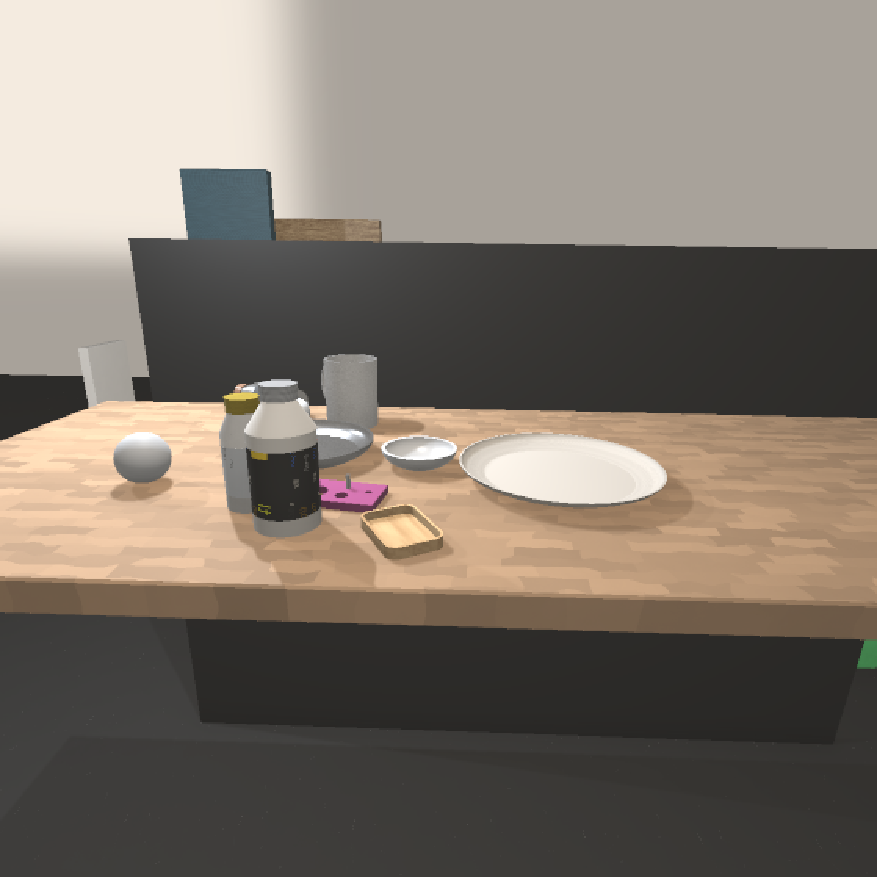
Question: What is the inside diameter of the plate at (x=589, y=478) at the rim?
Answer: roughly 20.9 cm

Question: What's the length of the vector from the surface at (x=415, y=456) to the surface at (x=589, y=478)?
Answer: roughly 19.7 cm

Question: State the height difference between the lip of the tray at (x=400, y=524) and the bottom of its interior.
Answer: roughly 0.8 cm

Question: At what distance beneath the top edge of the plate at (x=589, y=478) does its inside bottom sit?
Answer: roughly 1.4 cm

